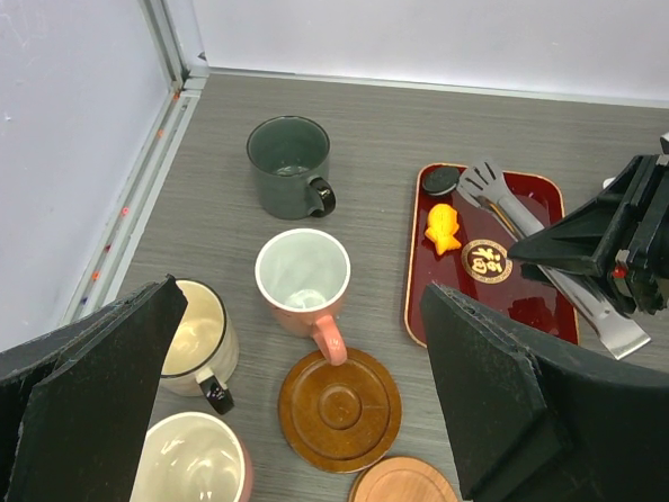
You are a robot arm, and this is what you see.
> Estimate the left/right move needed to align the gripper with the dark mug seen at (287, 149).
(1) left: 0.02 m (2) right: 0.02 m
(1) left: 0.02 m
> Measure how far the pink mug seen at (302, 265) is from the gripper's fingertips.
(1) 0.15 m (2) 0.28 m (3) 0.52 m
(2) 0.28 m
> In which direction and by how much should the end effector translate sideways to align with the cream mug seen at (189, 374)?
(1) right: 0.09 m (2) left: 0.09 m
(2) left: 0.09 m
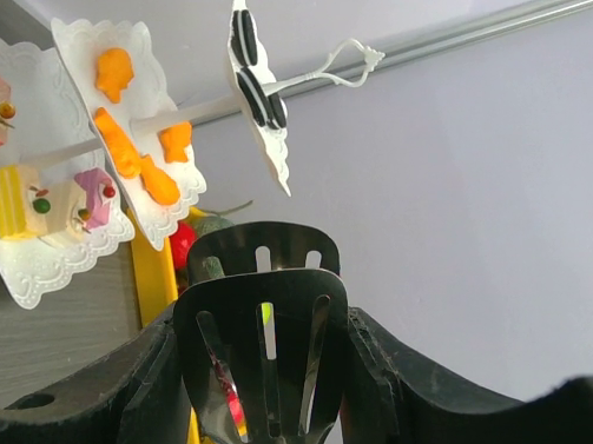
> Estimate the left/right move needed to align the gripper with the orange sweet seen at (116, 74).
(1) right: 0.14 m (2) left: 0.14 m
(2) left: 0.14 m
